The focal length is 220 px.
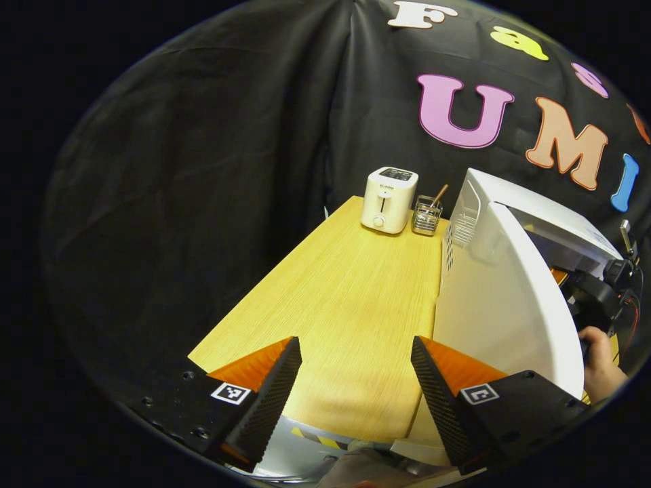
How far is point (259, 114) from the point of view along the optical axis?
0.423 metres

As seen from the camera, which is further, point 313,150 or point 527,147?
point 313,150

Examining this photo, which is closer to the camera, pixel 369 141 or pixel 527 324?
pixel 527 324

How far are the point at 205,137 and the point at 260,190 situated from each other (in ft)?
0.734

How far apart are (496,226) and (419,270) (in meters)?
0.274

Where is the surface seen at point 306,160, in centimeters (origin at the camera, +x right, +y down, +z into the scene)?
(-7.5, -33.4, 72.1)

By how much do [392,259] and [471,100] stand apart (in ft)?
2.107

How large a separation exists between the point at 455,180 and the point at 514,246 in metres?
0.602

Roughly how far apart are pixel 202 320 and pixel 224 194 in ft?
1.169

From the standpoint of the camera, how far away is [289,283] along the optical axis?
0.402 m

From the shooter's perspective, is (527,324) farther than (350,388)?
No

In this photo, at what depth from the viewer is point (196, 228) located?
0.404 metres

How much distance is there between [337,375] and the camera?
250 millimetres

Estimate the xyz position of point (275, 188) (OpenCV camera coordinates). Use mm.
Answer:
(-151, -186, 613)

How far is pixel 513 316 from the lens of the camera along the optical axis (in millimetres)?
114

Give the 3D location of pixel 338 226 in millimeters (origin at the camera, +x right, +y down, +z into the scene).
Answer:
(34, -55, 602)

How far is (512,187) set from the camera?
1.034 ft

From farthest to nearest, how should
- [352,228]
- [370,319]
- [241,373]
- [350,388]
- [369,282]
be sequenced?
[352,228], [369,282], [370,319], [350,388], [241,373]

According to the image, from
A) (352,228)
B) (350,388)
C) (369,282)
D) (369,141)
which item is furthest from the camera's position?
(369,141)

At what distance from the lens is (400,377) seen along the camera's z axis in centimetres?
24.1

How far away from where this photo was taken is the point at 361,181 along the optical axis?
791 millimetres

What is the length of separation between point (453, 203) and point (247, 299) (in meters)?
0.726

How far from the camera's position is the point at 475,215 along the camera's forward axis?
0.293 meters
